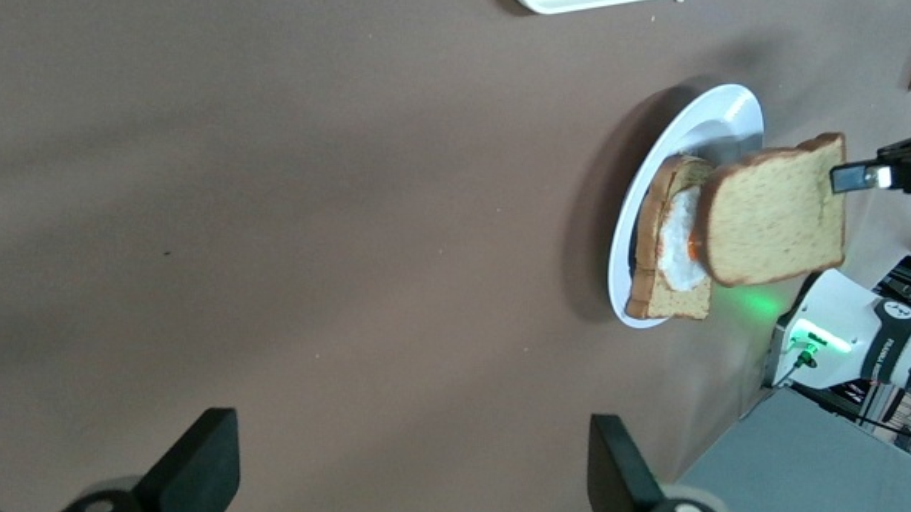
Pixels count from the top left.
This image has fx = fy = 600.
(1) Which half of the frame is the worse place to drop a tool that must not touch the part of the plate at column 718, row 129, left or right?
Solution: Right
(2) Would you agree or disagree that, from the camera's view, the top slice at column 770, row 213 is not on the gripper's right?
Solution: Disagree
